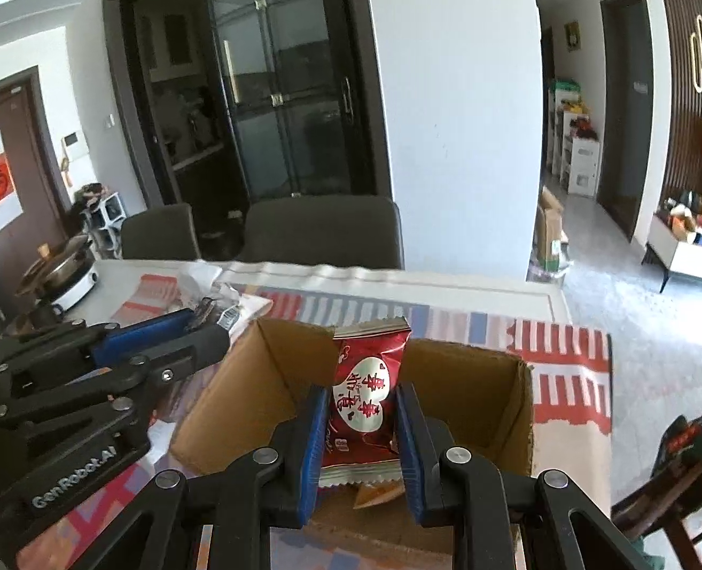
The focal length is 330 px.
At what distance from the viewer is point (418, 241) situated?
1401 mm

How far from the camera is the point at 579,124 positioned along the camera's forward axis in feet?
8.118

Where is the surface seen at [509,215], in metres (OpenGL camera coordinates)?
(0.635, 0.287, -1.197)

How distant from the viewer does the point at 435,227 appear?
1.338 m

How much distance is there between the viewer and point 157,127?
1.655m

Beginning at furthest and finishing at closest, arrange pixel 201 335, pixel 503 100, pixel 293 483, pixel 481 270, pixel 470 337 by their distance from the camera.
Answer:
1. pixel 481 270
2. pixel 503 100
3. pixel 470 337
4. pixel 201 335
5. pixel 293 483

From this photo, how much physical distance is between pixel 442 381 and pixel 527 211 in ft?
3.847

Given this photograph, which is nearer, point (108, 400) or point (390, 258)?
point (108, 400)

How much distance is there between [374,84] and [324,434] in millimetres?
1249

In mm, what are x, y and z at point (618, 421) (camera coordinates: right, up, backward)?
(1050, -519, -886)

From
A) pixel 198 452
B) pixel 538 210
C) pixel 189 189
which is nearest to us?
pixel 198 452

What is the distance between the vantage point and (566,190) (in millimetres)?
2793

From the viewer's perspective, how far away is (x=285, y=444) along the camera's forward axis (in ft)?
0.269

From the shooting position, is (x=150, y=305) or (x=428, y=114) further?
(x=428, y=114)

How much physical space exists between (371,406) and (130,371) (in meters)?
0.085

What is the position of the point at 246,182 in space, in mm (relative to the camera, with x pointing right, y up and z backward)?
(-549, 544, -1619)

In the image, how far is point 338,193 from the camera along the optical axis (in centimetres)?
150.6

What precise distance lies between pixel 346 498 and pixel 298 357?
0.148 meters

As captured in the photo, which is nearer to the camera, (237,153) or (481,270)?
(481,270)

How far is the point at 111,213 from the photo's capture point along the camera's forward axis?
176.6cm

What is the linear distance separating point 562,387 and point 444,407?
19.3 cm

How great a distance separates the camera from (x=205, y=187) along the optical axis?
2251 mm

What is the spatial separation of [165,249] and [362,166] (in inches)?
34.50
